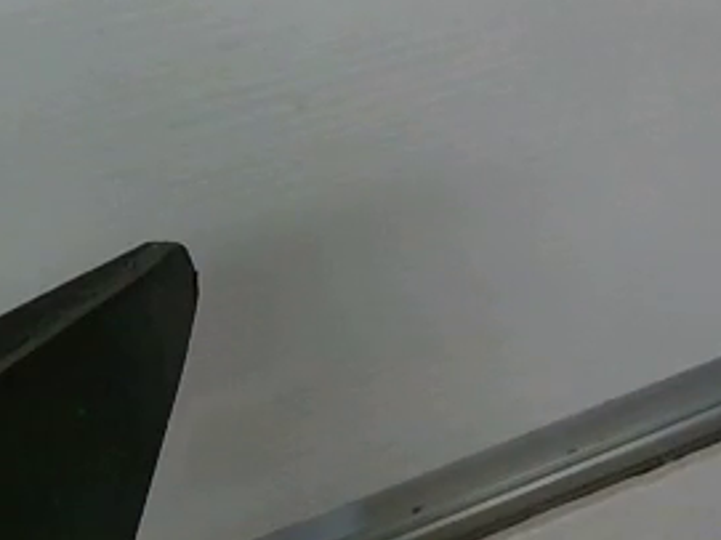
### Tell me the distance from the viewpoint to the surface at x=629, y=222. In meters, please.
0.344 meters.

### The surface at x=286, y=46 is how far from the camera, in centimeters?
30.5 centimeters.

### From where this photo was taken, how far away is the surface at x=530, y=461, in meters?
0.366 meters.

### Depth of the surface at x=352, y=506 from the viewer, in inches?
14.1 inches.

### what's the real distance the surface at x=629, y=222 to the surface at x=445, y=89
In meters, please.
0.080 meters.

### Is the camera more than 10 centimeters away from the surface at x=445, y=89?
Yep.

